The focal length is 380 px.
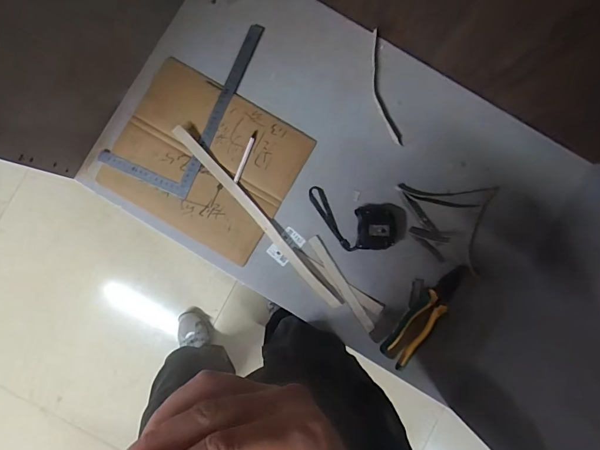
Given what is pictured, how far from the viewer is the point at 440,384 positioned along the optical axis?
26.54 inches

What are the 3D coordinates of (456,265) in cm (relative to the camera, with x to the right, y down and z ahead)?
(26.7, 6.9, 66.6)

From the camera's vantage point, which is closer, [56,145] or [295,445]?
[295,445]

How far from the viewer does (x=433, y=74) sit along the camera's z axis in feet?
2.192

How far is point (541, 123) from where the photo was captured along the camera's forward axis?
0.647 metres

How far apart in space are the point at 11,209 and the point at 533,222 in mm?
1504

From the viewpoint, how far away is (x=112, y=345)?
1.264m

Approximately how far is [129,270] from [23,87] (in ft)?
2.991

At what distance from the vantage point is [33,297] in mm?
1261

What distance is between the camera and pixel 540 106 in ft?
2.054

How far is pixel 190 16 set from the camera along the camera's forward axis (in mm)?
666

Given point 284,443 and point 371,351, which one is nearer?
point 284,443

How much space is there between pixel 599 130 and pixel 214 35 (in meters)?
0.634

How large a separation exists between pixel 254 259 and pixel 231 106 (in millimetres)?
269

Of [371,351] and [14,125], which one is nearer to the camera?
[14,125]

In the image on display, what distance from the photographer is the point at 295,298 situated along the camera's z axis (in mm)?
661

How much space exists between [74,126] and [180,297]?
799 millimetres

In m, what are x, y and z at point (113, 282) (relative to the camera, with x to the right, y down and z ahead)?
(-0.642, 0.198, 1.280)

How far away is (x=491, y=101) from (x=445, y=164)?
0.128 metres

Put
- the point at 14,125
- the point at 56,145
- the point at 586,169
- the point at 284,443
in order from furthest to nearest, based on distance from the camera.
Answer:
the point at 586,169 → the point at 56,145 → the point at 14,125 → the point at 284,443

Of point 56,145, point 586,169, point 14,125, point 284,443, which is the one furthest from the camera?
point 586,169

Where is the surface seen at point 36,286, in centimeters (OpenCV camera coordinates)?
(-90.9, 21.2, 126.6)

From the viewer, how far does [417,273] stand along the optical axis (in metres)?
0.667
